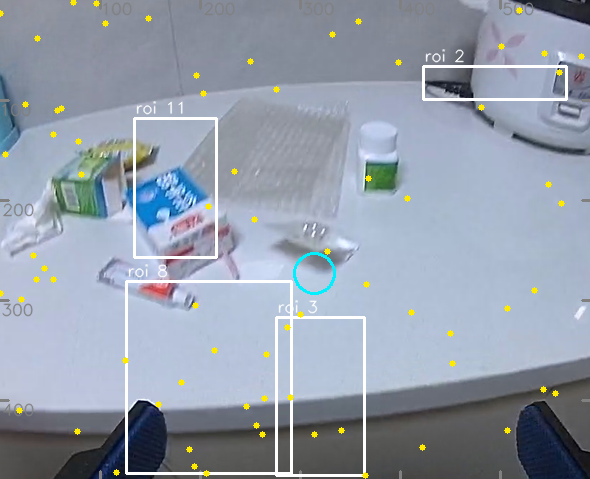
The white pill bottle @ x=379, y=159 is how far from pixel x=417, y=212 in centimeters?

6.5 cm

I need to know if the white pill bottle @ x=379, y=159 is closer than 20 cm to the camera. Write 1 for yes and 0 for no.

0

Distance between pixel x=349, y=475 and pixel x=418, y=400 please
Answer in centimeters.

19.7 cm

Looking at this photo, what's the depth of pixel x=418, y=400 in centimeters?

30.2 cm

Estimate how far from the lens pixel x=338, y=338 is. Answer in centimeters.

32.5 cm

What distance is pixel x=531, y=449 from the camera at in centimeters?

9.0 cm

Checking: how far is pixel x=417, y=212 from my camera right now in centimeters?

43.2 cm

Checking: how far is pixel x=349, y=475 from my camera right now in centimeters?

43.7 cm

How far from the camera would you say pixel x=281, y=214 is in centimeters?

44.1 cm

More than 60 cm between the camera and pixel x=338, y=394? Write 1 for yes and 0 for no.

0

